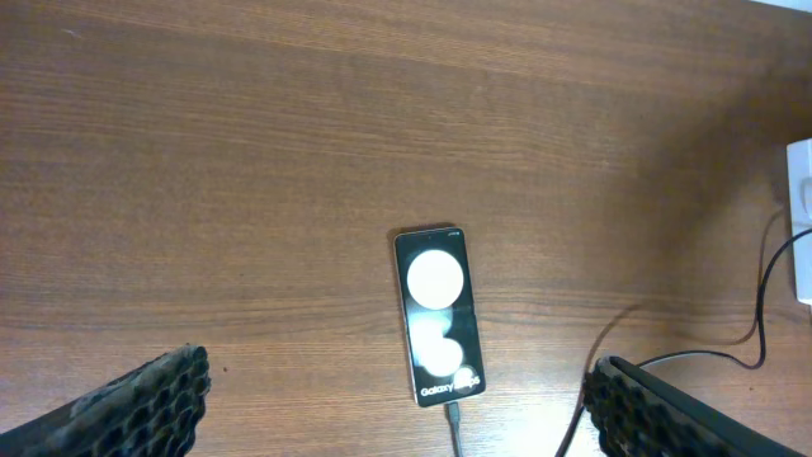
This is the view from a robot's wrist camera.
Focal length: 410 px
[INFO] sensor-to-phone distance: 0.403 m
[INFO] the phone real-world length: 0.166 m
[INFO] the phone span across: 0.070 m
